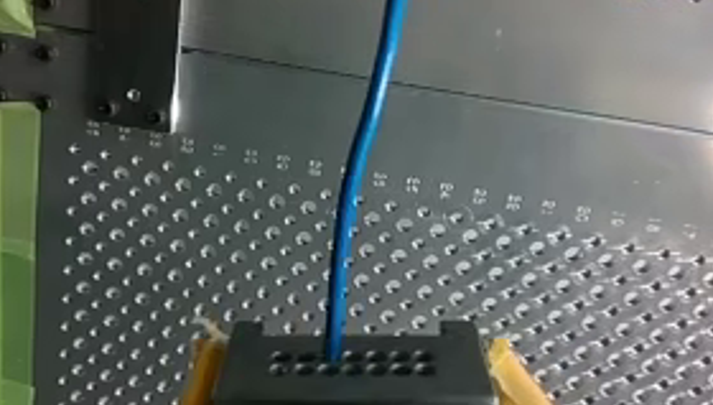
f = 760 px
Question: What depth would a depth sensor at the camera report for the spot at pixel x=47, y=16 in cm? Answer in a sentence.
Answer: I'd say 46.3 cm.

Question: What depth would a depth sensor at the camera report for the spot at pixel x=296, y=85 in cm? Answer in a sentence.
Answer: I'd say 45.5 cm.

Question: What depth would a depth sensor at the camera report for the spot at pixel x=614, y=284 in cm? Answer in a sentence.
Answer: I'd say 45.7 cm.

Question: What depth would a depth sensor at the camera report for the spot at pixel x=558, y=189 in cm? Answer in a sentence.
Answer: I'd say 45.0 cm.

Question: What depth would a depth sensor at the camera report for the spot at pixel x=261, y=182 in cm? Answer in a sentence.
Answer: I'd say 47.1 cm.

Question: What depth would a depth sensor at the camera report for the spot at pixel x=597, y=352 in cm? Answer in a sentence.
Answer: I'd say 46.7 cm.

